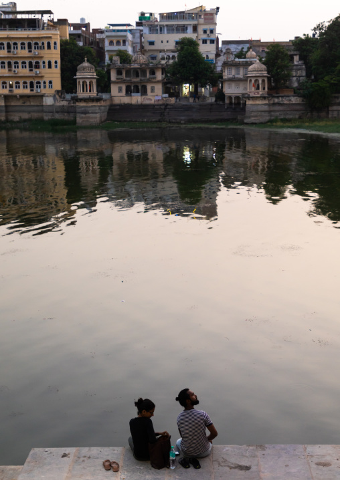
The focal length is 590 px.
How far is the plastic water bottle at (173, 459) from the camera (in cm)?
651.6
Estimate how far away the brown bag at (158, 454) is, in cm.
650.4
